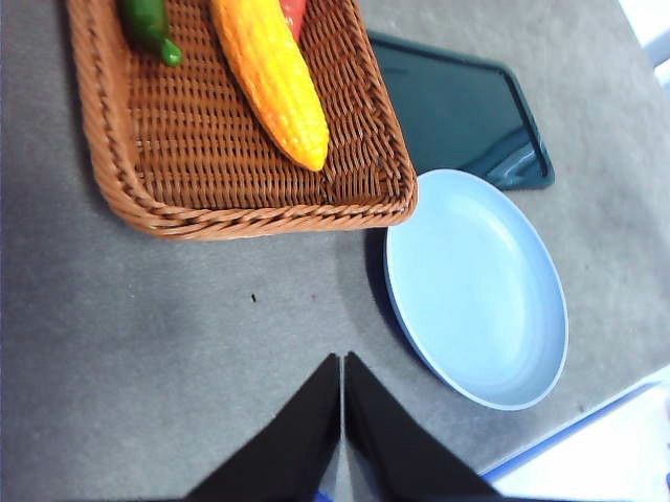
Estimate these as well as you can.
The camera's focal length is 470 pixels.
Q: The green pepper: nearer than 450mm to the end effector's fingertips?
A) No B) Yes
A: B)
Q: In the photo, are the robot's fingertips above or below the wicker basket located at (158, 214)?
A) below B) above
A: A)
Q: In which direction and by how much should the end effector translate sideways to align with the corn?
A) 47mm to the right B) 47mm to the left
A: B)
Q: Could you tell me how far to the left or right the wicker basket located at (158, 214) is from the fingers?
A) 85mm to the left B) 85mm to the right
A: A)
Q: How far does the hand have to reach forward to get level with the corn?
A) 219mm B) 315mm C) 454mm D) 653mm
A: A)
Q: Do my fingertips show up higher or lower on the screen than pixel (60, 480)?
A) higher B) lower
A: A)
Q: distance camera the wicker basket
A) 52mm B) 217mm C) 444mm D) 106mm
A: B)
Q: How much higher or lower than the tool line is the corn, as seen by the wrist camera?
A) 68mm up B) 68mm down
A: A)
